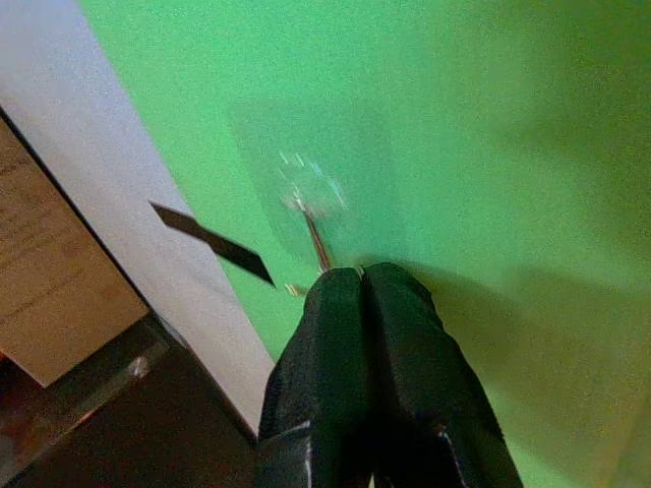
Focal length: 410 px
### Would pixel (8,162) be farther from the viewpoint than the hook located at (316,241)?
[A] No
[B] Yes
B

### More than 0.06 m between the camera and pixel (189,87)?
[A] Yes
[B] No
A

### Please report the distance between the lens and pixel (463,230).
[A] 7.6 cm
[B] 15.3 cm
A

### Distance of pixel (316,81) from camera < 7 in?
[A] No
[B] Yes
B

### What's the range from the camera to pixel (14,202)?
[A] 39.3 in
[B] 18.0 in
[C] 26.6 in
B

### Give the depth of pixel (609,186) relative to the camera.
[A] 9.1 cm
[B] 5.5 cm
B

